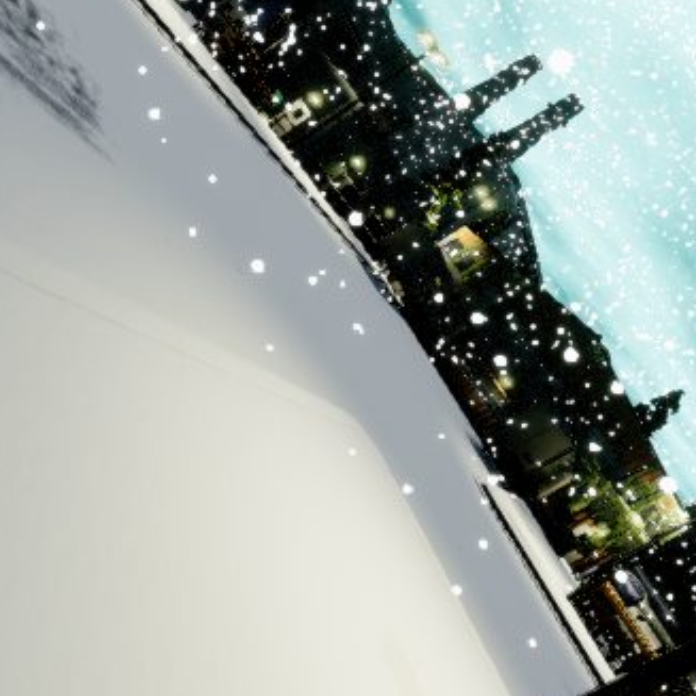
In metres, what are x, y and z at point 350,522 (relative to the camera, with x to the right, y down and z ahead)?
(-0.04, 2.12, 9.33)

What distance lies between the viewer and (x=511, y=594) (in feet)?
66.3

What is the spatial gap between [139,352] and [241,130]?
21.2 m

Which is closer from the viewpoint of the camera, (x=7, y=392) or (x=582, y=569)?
(x=7, y=392)

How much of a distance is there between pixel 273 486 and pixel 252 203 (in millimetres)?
11961

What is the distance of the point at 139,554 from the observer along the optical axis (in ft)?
15.1

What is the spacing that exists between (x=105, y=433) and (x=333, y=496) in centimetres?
474

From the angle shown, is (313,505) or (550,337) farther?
(550,337)

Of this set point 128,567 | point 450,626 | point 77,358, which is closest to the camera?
point 128,567

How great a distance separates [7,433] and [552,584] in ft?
91.5

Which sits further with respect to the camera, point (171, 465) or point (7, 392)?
point (171, 465)

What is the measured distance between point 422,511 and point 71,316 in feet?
37.4

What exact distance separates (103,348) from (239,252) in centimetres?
807

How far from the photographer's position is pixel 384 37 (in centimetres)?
4422

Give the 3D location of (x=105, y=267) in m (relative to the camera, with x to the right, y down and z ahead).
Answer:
(-2.63, -0.87, 7.07)

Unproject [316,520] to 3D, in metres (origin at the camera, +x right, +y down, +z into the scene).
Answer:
(-0.42, 1.85, 8.15)

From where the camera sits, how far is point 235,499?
645cm

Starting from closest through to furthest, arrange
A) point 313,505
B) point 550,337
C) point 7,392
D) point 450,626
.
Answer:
point 7,392 < point 313,505 < point 450,626 < point 550,337

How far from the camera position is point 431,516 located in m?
16.1

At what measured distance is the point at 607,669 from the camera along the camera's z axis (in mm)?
29081

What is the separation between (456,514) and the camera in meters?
19.5

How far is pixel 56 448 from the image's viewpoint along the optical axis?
14.1ft

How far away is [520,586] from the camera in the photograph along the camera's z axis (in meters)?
22.7
